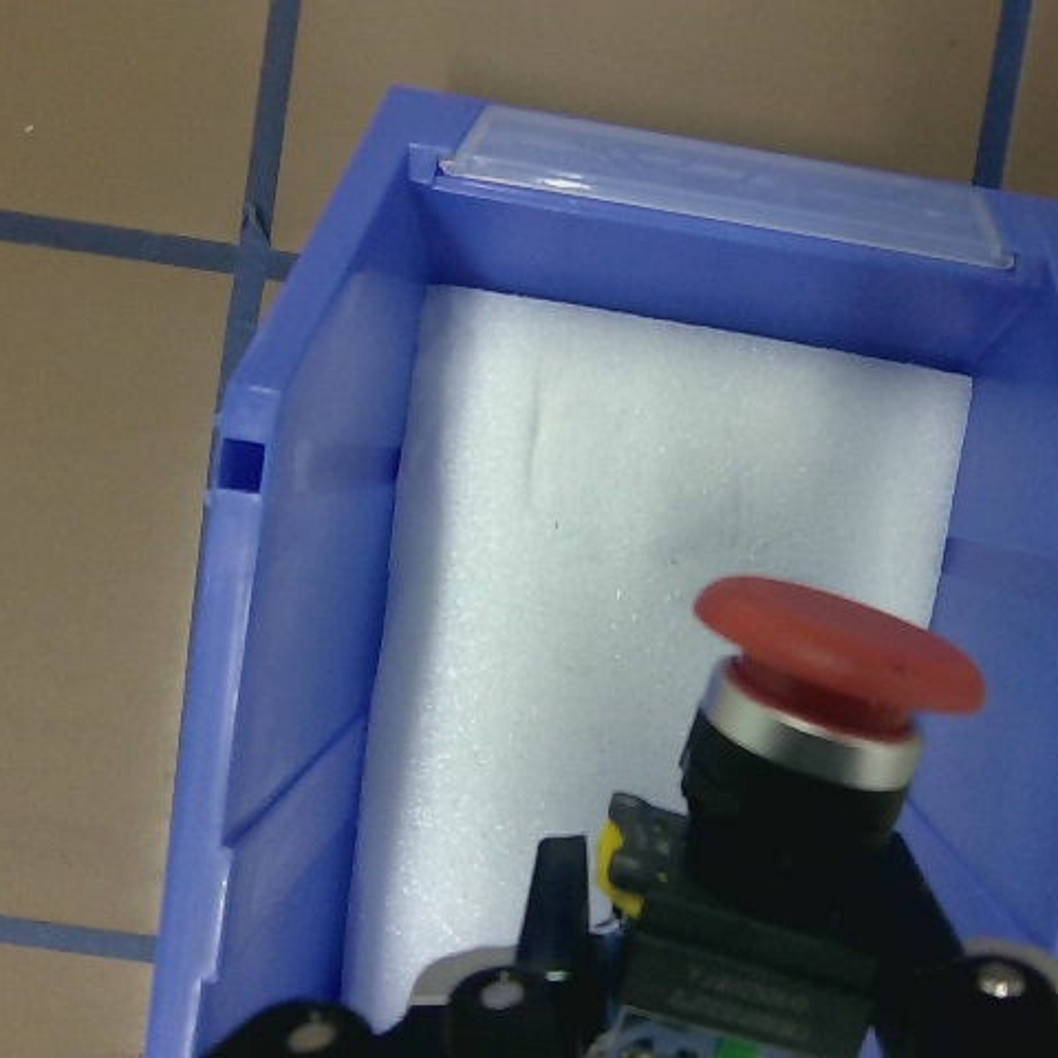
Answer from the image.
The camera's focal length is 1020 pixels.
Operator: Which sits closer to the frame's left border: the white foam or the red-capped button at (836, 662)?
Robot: the white foam
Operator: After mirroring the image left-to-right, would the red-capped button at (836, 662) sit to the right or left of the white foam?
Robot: left
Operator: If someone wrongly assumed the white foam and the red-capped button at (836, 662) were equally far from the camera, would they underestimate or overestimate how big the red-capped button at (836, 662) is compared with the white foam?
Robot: overestimate
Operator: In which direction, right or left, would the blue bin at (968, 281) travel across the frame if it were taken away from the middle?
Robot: right
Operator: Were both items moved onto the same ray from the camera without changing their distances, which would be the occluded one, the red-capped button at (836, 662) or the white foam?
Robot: the white foam
